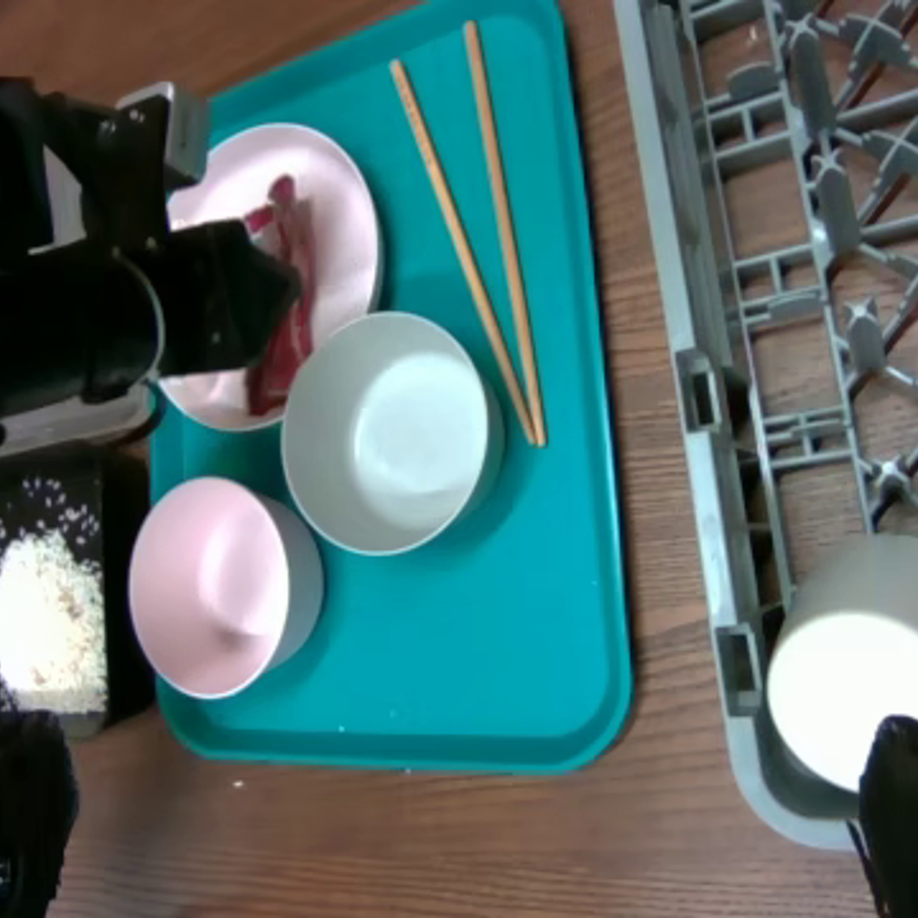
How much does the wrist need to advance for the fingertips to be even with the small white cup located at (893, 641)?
4.8 in more.
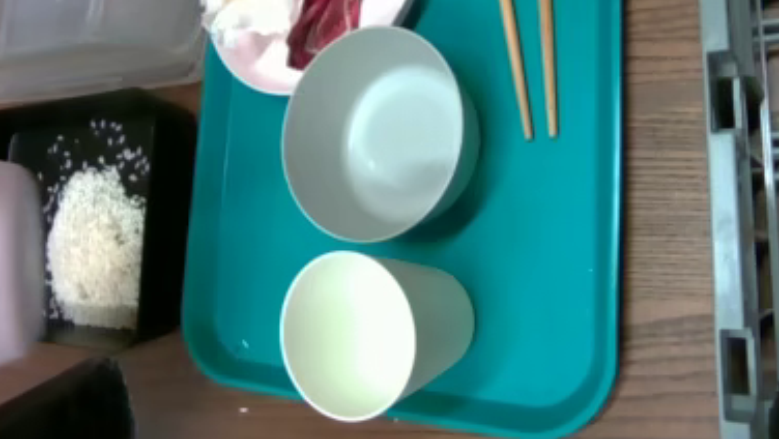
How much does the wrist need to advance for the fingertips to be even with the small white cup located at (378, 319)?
6.9 in more.
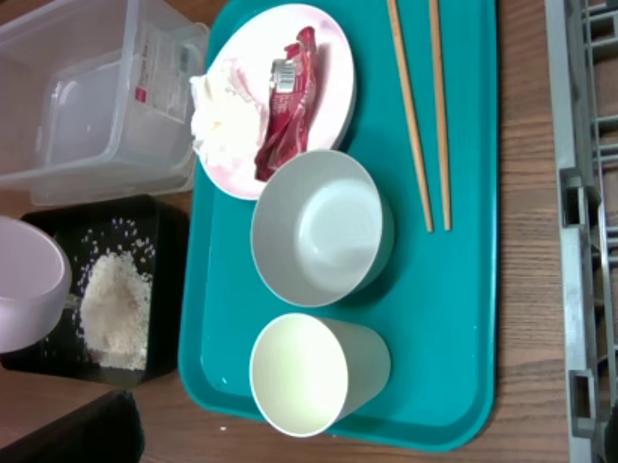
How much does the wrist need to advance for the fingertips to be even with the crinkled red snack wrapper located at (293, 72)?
15.8 in more.
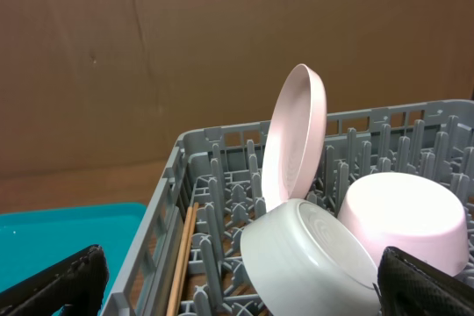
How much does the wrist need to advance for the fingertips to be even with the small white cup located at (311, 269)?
2.3 in more.
